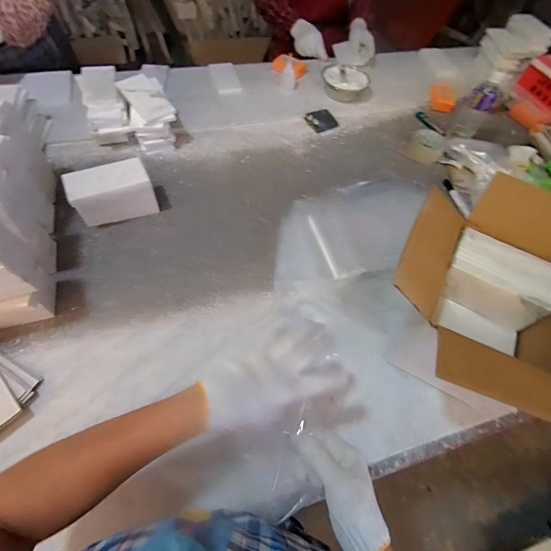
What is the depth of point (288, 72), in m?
0.93
